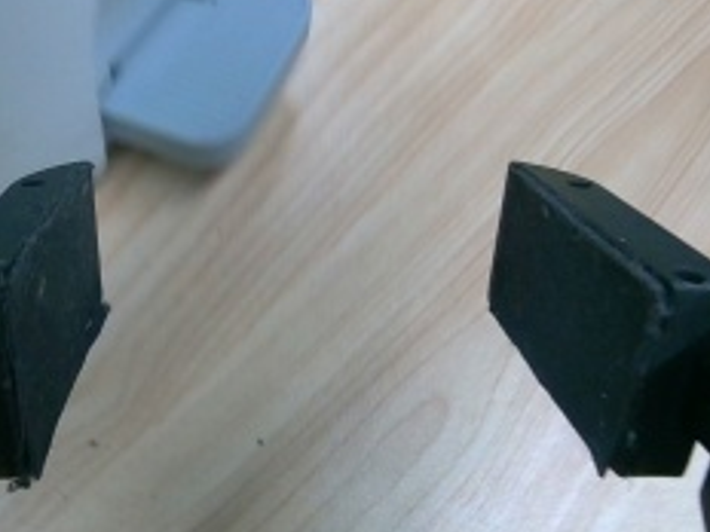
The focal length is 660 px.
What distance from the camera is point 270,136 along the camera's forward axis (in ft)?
0.662

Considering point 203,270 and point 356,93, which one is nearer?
point 203,270

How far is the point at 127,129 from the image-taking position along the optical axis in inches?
6.39

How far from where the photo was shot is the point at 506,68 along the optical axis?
0.767ft

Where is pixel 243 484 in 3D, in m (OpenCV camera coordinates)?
(-0.027, 0.051, 0.156)

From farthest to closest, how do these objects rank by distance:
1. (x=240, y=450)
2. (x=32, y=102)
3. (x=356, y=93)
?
(x=356, y=93) → (x=240, y=450) → (x=32, y=102)

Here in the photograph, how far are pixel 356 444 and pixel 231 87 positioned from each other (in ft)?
0.315

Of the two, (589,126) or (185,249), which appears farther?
(589,126)

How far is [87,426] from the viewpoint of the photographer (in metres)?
0.154

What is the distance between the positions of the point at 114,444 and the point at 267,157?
0.305ft

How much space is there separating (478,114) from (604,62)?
0.183 feet

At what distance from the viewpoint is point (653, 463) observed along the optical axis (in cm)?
8.2

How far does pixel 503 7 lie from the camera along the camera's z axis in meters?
0.248

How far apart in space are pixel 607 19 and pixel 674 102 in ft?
0.134

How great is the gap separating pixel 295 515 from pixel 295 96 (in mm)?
125

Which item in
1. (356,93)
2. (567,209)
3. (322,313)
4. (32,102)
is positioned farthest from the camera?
(356,93)

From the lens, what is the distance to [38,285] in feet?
0.242

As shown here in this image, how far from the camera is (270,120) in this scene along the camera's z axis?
0.205 meters

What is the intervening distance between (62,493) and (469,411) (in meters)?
0.101

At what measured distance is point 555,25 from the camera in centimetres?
24.8

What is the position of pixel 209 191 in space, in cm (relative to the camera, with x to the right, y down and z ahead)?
(-4.3, -2.2, 18.9)

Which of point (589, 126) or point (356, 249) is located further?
point (589, 126)

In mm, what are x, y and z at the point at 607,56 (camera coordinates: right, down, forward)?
(88, -74, 245)
